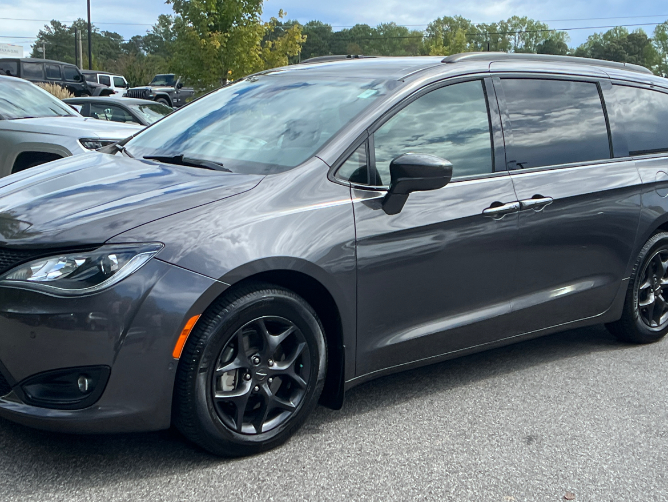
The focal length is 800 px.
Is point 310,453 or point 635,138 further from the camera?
point 635,138

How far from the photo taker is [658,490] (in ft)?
10.7

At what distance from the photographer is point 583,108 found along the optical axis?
15.8 feet

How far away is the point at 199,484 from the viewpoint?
10.3 ft

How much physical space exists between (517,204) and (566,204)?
415mm

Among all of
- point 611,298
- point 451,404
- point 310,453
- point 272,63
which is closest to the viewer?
point 310,453

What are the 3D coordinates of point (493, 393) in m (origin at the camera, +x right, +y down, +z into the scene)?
(0.86, 0.77, 4.33)

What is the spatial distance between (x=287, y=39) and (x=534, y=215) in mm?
20147

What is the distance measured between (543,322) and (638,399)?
2.11 feet

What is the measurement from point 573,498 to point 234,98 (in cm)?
277

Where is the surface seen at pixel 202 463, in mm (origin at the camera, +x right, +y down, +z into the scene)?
(-547, 885, 3323)

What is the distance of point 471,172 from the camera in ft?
13.5

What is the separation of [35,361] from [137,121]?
1083cm

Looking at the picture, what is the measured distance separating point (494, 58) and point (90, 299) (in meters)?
2.66

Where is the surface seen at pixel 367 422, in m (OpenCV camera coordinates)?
(0.16, 0.83, 3.86)

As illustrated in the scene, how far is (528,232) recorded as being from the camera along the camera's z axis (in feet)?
14.0

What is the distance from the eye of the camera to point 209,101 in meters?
4.77

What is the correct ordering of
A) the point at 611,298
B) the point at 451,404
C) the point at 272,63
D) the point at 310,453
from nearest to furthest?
the point at 310,453, the point at 451,404, the point at 611,298, the point at 272,63

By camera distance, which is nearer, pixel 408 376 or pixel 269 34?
pixel 408 376

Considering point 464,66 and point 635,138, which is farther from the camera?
point 635,138

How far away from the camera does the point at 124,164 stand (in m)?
4.00

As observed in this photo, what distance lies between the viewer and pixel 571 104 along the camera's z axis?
4747mm

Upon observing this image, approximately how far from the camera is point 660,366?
194 inches
